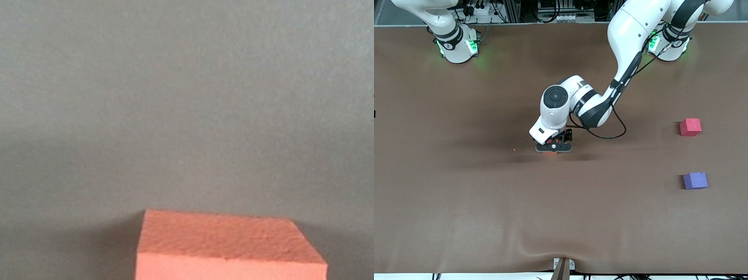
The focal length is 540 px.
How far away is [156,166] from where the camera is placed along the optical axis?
0.704 ft

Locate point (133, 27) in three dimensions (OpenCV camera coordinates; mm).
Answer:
(-20, -43, 211)

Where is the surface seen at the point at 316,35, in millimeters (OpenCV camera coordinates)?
(50, -41, 211)

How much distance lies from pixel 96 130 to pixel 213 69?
5.1cm

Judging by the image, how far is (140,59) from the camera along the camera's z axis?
0.21 m

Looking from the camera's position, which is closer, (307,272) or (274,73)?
(307,272)

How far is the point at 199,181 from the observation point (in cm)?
21.5

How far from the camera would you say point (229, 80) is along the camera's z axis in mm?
212

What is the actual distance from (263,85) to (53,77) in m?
0.08

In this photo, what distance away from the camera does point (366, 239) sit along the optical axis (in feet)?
0.71

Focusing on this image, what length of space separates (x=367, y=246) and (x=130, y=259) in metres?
0.10

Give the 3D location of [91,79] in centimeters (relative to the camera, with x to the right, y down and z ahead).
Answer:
(-3.6, -2.3, 21.2)

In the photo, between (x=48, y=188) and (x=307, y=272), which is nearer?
(x=307, y=272)

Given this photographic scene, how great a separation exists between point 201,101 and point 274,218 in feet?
0.18

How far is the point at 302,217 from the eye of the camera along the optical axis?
0.22m

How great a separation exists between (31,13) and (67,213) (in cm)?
7.8

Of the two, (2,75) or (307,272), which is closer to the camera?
(307,272)

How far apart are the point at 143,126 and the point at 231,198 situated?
1.76 inches

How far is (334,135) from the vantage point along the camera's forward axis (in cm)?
21.4

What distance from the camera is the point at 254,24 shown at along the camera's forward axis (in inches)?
8.29

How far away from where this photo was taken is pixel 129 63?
0.694 feet
